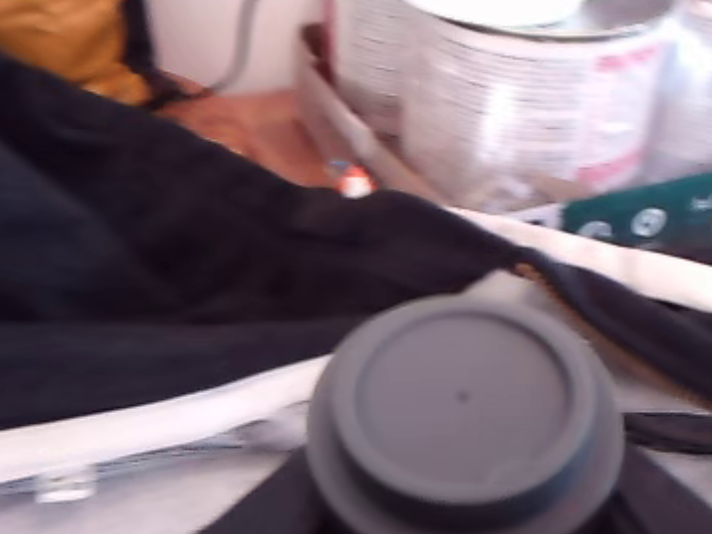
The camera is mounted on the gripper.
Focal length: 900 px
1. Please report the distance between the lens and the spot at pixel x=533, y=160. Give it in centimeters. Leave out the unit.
32
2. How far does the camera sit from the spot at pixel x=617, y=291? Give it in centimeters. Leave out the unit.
27
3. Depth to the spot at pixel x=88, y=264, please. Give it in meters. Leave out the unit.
0.29
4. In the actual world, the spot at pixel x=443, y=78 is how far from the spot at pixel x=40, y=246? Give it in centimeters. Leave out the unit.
15
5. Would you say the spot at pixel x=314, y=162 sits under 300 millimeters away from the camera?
No
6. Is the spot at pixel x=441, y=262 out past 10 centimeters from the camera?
Yes
